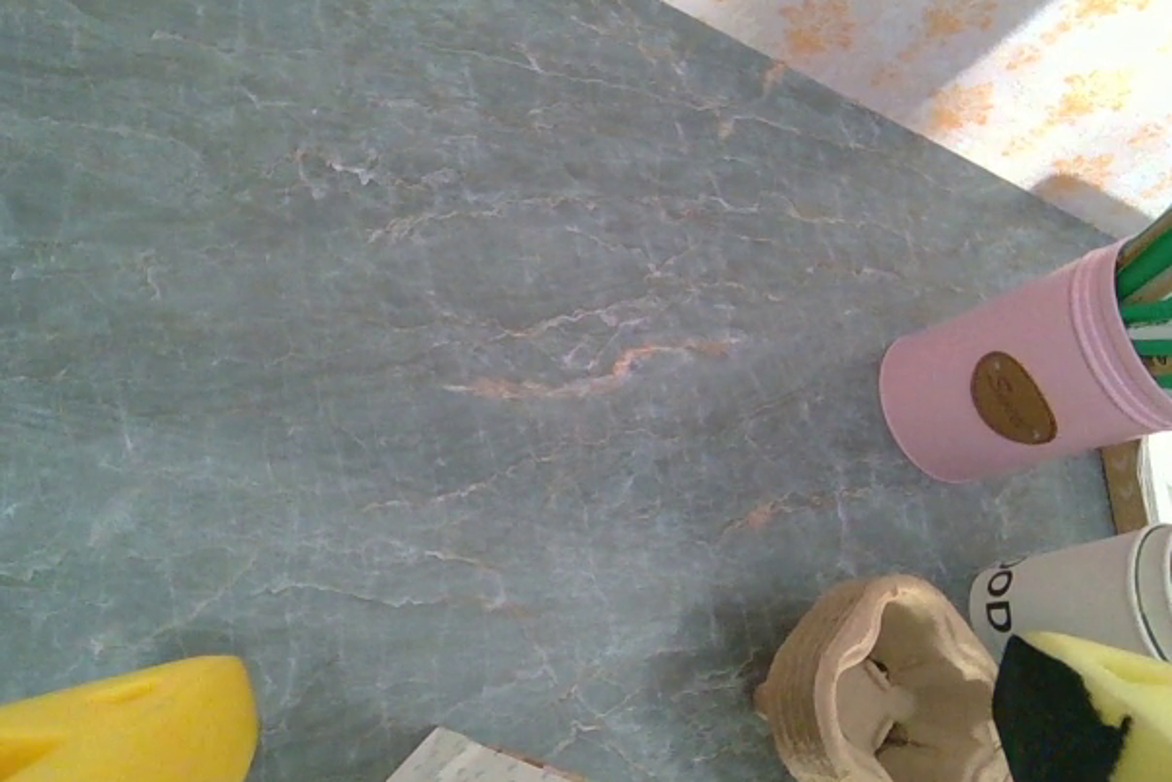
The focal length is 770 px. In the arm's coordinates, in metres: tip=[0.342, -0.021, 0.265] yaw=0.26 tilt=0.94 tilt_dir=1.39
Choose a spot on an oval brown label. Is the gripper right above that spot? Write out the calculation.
Oval brown label: at (1011, 406)
Going straight down, the gripper lands at: (312, 681)
Error right in the image ~ 0.337 m
Error up in the image ~ 0.140 m
Image right, in the arm's axes = (cos(yaw), sin(yaw)) = (cos(0.26), sin(0.26)) = (0.966, 0.257)
Image up, in the arm's axes = (-sin(yaw), cos(yaw)) = (-0.257, 0.966)
Move = error right * image right + error up * image up = 0.337 * (0.966, 0.257) + 0.140 * (-0.257, 0.966) = (0.290, 0.222) m
Target = tip + move = (0.342, -0.021) + (0.290, 0.222) = (0.632, 0.201) m
Length of the move = sqrt(0.290**2 + 0.222**2) = 0.365 m
Lined up (within 0.02 m)? 0.365 >= 0.02, so no
